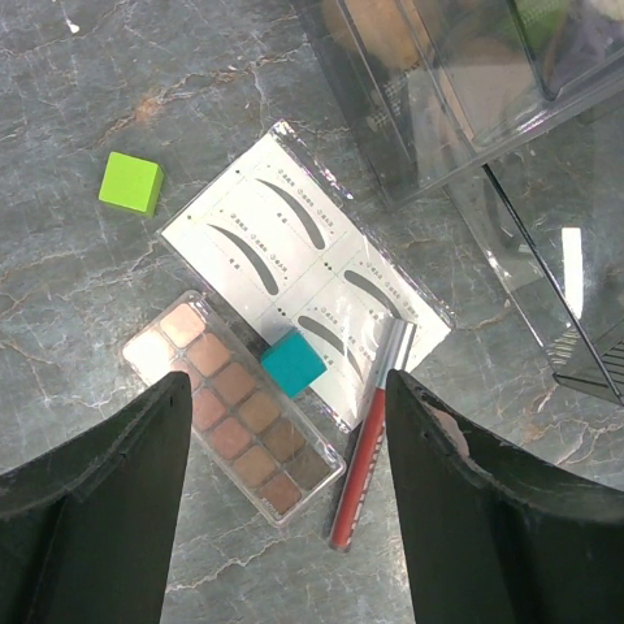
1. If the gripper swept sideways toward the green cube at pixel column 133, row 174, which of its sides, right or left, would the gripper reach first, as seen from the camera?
right
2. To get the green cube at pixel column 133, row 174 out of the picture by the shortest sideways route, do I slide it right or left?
left
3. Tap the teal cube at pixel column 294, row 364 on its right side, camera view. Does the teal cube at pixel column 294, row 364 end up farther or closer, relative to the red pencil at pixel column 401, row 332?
farther
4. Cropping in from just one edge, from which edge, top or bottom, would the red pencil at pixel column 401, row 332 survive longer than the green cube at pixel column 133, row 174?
top
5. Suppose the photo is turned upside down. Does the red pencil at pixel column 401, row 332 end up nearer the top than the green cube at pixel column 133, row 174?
yes
